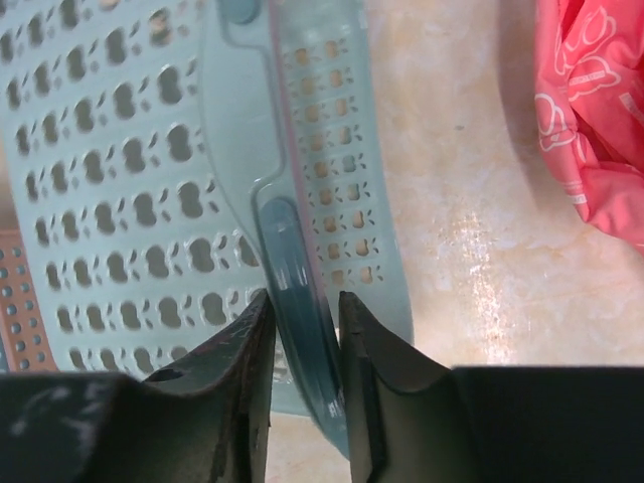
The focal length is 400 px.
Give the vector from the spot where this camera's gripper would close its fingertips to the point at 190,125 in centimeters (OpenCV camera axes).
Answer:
(-5.0, -6.9, 1.2)

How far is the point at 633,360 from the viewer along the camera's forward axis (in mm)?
296

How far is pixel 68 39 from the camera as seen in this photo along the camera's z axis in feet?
0.57

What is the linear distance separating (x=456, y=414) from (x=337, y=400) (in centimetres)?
9.8

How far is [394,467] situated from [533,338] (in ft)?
0.96

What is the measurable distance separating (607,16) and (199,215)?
0.893ft

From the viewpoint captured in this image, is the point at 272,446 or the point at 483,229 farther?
the point at 272,446

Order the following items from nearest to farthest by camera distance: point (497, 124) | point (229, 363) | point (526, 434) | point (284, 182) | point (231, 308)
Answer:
point (526, 434) → point (229, 363) → point (284, 182) → point (231, 308) → point (497, 124)

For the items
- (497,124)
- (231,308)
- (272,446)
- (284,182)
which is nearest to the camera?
(284,182)

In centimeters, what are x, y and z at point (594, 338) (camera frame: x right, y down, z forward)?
(20.9, 7.2, 29.9)

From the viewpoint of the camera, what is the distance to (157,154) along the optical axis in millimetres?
168

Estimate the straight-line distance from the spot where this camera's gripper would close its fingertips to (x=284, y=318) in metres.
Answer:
0.02

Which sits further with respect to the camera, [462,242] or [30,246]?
[462,242]

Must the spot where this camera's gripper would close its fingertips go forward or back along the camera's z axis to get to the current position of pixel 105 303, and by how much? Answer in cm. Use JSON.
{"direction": "forward", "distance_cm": 3.8}

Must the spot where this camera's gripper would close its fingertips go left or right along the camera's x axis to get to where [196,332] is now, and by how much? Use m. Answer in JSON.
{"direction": "left", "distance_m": 0.051}

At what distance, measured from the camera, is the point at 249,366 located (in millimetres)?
78

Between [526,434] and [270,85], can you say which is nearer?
[526,434]

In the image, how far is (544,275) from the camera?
0.30 meters

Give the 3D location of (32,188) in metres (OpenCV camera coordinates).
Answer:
(-0.142, -0.028, 0.192)

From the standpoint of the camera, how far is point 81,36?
0.17 metres

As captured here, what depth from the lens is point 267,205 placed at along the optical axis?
13.3 centimetres

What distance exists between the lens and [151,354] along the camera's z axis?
0.18 m

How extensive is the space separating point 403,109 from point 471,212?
0.317 feet

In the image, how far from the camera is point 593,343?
0.30 m

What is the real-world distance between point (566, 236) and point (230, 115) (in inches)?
10.63

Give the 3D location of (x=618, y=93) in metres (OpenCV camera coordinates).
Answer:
(0.193, -0.099, 0.254)

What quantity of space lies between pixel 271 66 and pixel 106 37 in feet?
0.29
